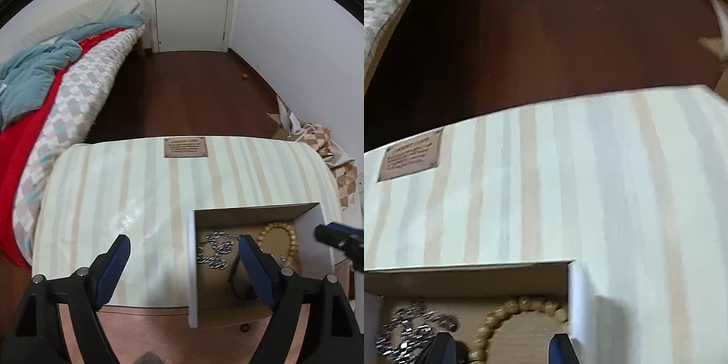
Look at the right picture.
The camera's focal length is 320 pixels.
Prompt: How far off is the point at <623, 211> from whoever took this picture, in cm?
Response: 21.8 cm

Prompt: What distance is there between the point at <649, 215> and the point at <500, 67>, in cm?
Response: 101.0 cm

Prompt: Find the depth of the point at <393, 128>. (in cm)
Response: 109.6 cm

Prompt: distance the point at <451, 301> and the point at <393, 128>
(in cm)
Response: 104.9 cm

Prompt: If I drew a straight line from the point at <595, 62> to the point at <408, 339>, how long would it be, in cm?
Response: 96.8 cm

